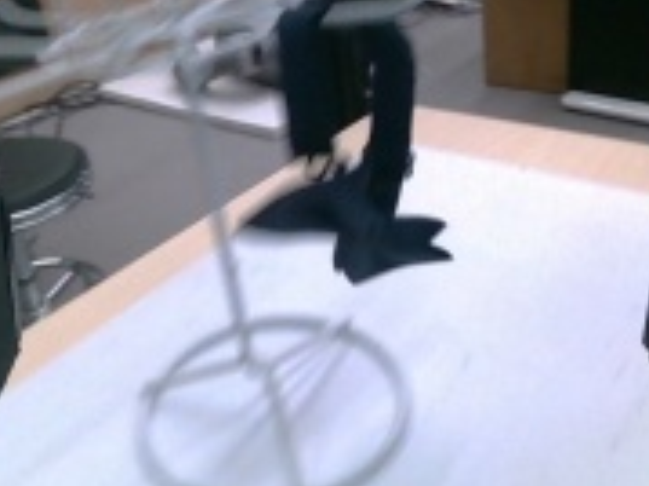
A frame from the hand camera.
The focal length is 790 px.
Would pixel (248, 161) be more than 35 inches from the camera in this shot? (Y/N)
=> Y
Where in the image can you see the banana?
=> no banana in this image
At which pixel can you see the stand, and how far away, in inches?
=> (273, 422), 15.7 inches
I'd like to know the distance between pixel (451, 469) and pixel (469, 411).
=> 1.5 inches
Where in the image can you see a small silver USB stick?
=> no small silver USB stick in view
